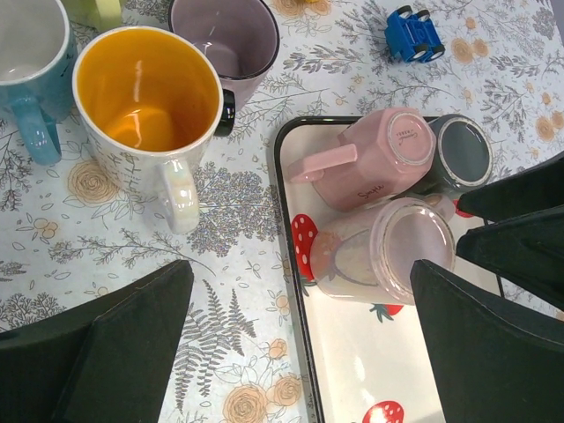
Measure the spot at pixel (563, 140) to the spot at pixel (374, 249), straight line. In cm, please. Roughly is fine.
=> 49 centimetres.
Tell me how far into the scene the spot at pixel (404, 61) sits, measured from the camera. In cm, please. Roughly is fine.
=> 45 centimetres.
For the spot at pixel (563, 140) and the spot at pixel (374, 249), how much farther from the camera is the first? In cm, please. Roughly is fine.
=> 28 centimetres.
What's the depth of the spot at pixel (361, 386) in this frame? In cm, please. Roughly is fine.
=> 37 centimetres.
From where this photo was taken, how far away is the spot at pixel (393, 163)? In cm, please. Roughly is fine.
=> 30 centimetres.
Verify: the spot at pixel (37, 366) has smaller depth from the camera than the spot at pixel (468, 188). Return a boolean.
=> True
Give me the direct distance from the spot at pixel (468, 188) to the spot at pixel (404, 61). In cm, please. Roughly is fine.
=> 18 centimetres.
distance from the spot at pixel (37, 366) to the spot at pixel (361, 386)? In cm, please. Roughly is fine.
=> 36 centimetres.
